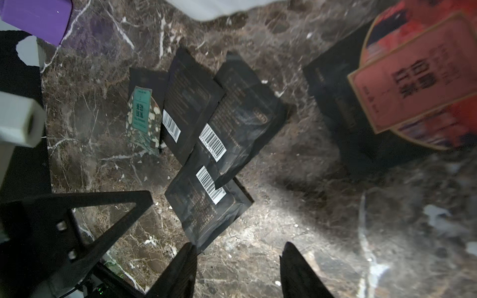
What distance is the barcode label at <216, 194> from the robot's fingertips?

74mm away.

